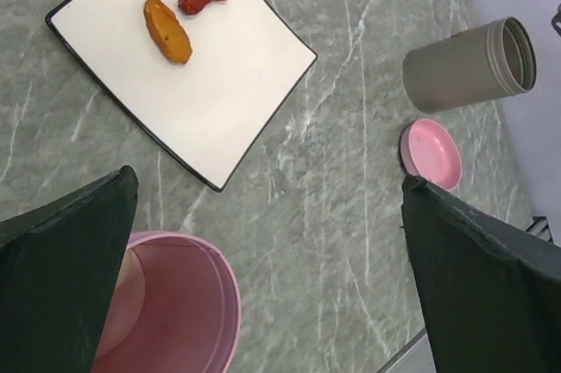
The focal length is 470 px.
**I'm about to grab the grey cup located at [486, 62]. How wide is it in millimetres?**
103

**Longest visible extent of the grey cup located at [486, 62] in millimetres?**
183

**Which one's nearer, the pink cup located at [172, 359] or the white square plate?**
pink cup

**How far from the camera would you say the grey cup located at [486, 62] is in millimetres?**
610

